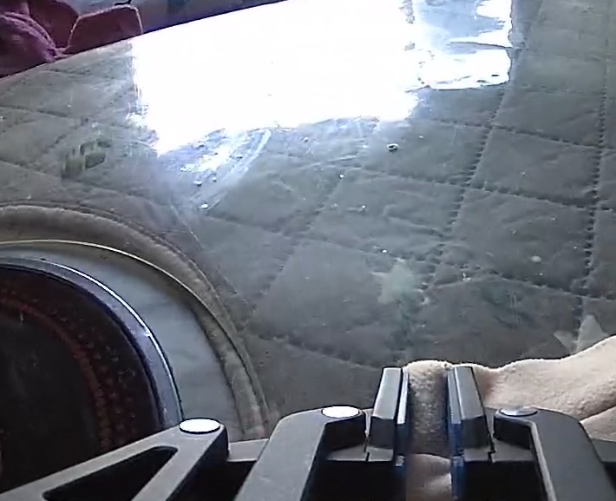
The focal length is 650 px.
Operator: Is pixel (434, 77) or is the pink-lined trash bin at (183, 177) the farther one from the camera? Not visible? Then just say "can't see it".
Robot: can't see it
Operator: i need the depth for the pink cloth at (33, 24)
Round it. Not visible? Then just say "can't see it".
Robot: 121 centimeters
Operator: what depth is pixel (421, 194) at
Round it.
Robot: 27 centimeters
